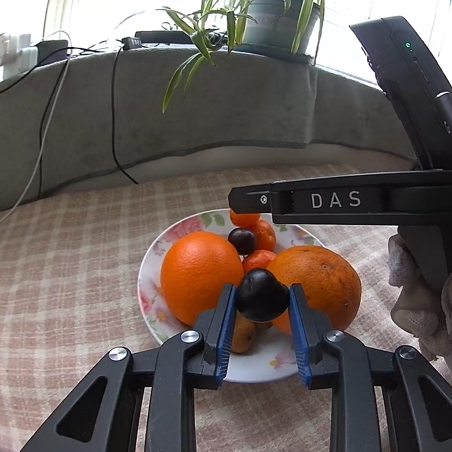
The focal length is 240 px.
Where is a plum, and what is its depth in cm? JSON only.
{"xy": [262, 299], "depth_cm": 10.8}
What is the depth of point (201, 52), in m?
0.17
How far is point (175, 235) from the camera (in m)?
0.22
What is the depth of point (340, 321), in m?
0.14
